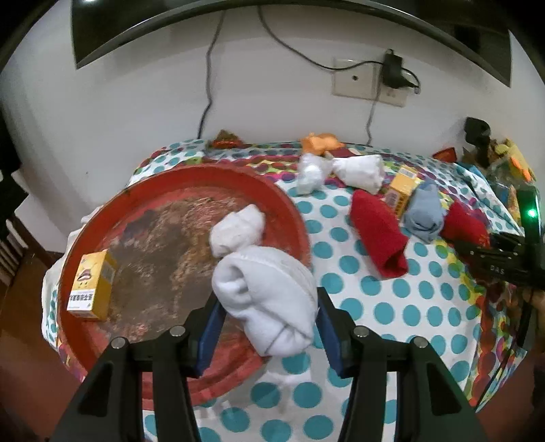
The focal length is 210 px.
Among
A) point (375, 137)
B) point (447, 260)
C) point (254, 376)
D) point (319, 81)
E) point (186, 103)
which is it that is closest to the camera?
point (254, 376)

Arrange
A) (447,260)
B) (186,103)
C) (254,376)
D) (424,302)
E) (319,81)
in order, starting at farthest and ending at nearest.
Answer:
(186,103)
(319,81)
(447,260)
(424,302)
(254,376)

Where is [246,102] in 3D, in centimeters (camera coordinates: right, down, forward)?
(-4.6, -27.1, 36.5)

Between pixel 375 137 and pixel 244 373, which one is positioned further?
pixel 375 137

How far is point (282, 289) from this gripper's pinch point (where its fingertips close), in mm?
49

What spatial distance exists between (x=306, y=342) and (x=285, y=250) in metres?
0.150

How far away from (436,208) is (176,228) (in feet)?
1.156

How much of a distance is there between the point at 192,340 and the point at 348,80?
1.497 feet

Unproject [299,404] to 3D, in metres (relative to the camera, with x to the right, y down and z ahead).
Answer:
(0.024, 0.138, 0.128)

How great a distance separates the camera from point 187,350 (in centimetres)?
6.6

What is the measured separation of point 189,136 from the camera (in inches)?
16.58

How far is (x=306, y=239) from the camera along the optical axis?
0.195m

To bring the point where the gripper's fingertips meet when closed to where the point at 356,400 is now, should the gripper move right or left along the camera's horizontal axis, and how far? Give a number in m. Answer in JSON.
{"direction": "right", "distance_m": 0.024}

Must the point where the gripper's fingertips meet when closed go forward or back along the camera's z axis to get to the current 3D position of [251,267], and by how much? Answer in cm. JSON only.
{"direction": "back", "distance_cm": 4.3}

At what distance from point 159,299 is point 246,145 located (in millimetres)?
356

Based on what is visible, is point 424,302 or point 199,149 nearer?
point 424,302

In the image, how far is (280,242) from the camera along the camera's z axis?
0.791 feet

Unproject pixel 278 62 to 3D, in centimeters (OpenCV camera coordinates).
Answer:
(1.7, -32.8, 29.5)

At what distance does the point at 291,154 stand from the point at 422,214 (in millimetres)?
266

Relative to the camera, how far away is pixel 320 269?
0.217 metres

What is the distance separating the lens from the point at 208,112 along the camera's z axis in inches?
14.94

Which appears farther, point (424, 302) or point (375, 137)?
point (375, 137)

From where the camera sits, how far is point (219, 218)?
274 mm

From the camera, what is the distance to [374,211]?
201mm

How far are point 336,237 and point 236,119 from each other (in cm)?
32.7

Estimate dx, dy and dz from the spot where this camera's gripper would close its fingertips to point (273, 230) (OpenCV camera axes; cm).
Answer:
(0.6, -4.1, 12.3)

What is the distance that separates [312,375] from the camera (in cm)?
14.4
